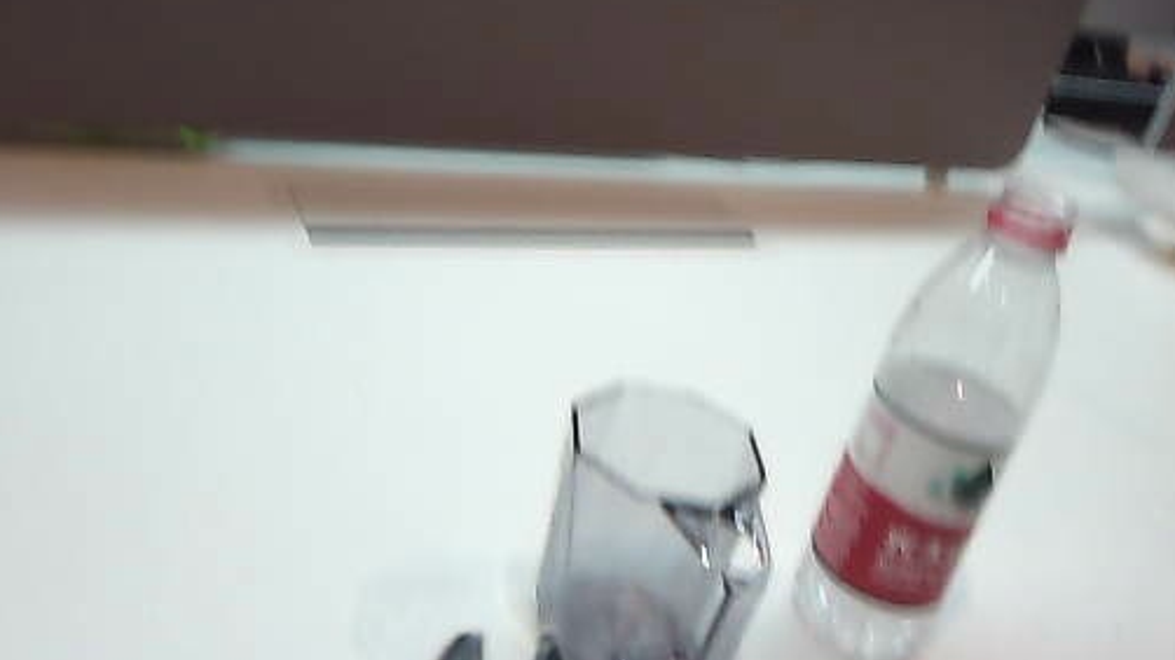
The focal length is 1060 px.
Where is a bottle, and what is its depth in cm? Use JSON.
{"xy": [958, 377], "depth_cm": 41.9}
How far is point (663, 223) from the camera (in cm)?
88.5
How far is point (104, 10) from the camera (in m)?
0.723
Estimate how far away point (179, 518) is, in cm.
46.5
